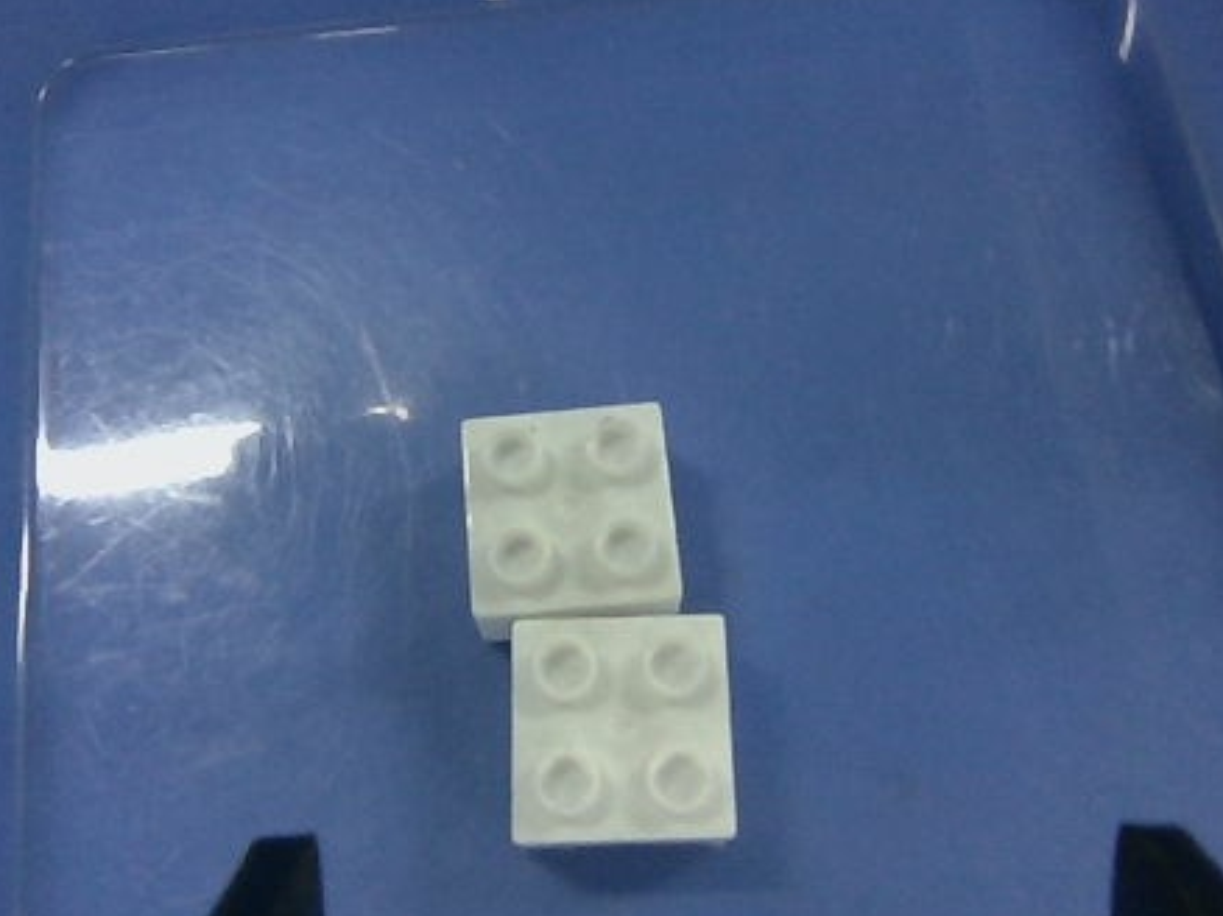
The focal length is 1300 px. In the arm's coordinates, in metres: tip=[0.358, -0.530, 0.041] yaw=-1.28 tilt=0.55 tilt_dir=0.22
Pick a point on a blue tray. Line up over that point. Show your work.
Blue tray: pixel (953, 135)
Where the gripper would land: (682, 888)
Offset right in the picture ≈ 0.057 m
Offset up in the picture ≈ 0.133 m
Picture right, in the arm's axes = (cos(yaw), sin(yaw)) = (cos(-1.28), sin(-1.28)) = (0.287, -0.958)
Picture up, in the arm's axes = (-sin(yaw), cos(yaw)) = (0.958, 0.287)
Move = offset right × picture right + offset up × picture up = 0.057 × (0.287, -0.958) + 0.133 × (0.958, 0.287) = (0.144, -0.016) m
Goal = tip + move = (0.358, -0.530) + (0.144, -0.016) = (0.502, -0.546) m
Distance to move = √(0.144² + (-0.016)²) = 0.145 m
Lined up before the move (within 0.02 m)? 0.145 ≥ 0.02, so no
